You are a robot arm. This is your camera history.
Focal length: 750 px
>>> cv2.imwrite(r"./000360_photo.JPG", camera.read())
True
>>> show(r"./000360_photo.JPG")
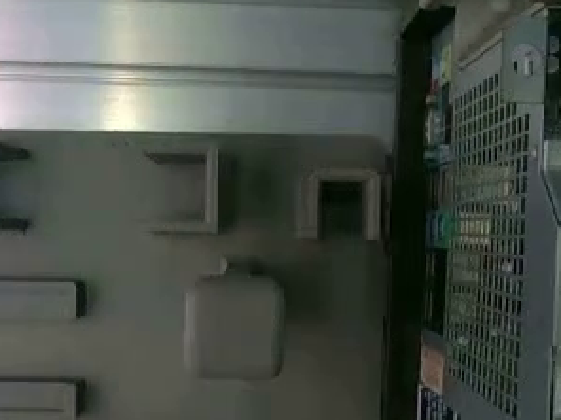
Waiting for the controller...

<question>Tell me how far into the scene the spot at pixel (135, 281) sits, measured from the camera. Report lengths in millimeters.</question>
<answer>351</answer>
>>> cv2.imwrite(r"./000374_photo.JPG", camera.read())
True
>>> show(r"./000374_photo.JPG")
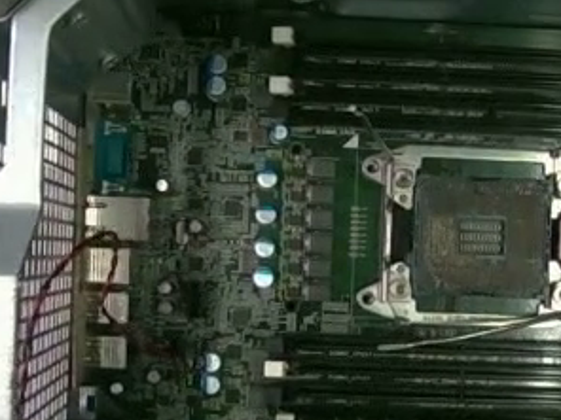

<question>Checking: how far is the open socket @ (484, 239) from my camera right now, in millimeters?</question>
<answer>322</answer>
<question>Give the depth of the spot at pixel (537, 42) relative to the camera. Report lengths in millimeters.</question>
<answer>329</answer>
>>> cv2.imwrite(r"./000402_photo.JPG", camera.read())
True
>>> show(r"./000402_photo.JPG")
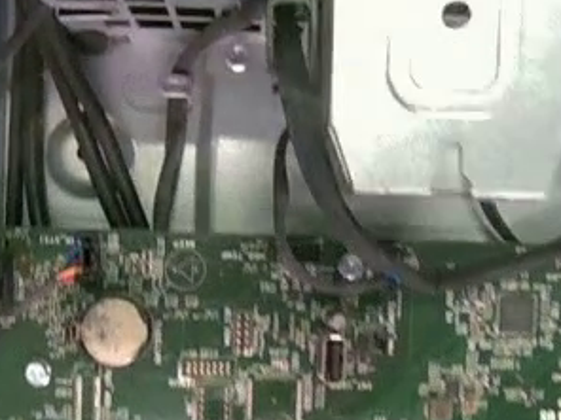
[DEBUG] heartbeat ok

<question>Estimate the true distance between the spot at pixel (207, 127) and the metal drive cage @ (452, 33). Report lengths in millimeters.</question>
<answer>113</answer>
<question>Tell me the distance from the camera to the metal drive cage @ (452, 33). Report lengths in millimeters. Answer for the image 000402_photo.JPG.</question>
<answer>151</answer>
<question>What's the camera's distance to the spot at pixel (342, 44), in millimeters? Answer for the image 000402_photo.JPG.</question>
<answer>150</answer>
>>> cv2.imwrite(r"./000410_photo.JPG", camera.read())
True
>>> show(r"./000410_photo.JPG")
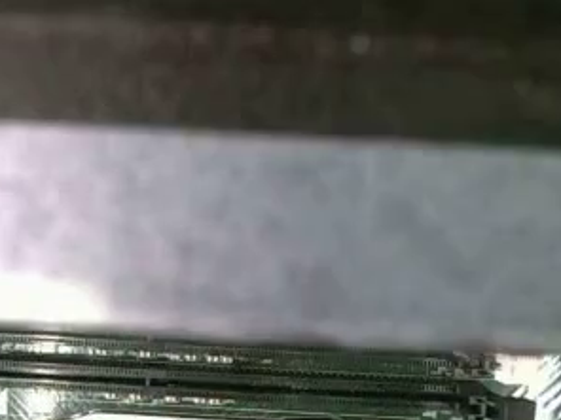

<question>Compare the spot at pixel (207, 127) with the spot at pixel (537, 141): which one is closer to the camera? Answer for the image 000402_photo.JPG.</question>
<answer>spot at pixel (537, 141)</answer>
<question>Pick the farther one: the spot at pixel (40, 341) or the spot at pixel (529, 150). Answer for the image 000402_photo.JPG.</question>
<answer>spot at pixel (40, 341)</answer>
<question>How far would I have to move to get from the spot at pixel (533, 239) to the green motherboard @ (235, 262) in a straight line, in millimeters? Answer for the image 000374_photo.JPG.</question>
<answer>128</answer>
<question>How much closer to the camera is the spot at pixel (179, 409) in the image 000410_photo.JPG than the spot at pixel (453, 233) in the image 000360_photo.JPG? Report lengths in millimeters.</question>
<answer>128</answer>
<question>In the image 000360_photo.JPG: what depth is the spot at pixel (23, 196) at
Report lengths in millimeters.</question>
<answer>351</answer>
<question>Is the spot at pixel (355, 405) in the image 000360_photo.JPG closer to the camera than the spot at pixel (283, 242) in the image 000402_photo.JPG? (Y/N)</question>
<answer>N</answer>
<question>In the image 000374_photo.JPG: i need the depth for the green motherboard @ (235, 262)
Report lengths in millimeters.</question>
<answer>320</answer>
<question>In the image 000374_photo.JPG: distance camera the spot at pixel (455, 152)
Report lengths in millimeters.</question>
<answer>324</answer>
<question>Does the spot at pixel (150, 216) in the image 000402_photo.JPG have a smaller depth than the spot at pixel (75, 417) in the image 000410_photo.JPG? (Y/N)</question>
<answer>N</answer>
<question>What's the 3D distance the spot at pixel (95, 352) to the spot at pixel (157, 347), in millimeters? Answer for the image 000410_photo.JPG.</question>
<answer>14</answer>
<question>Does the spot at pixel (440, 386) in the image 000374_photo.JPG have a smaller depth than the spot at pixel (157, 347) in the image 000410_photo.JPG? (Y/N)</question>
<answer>N</answer>
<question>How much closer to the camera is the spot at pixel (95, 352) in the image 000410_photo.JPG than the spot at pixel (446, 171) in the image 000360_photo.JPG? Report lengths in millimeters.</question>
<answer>147</answer>
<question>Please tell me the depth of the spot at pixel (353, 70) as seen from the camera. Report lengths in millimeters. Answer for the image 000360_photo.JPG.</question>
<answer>363</answer>
